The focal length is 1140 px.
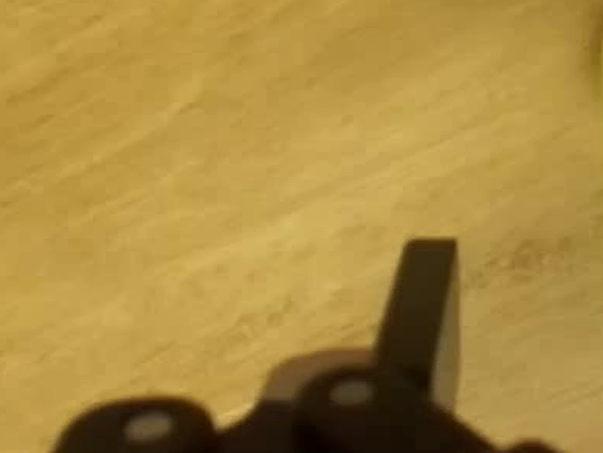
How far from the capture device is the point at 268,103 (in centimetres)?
23.0

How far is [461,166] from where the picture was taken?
23.3 cm

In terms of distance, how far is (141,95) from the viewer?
0.758 ft

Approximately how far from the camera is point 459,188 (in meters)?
0.24

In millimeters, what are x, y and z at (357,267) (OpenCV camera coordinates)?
(12, 9, 246)

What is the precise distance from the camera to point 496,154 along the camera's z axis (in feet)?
0.76

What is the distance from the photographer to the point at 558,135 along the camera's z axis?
0.23 m

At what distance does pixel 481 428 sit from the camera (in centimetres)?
26.3

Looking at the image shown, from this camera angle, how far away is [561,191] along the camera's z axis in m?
0.23

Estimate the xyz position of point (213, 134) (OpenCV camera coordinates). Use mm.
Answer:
(-17, -19, 234)

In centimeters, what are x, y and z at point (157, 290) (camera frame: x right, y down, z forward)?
(-2.9, 1.3, 25.1)

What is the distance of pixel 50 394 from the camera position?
264mm
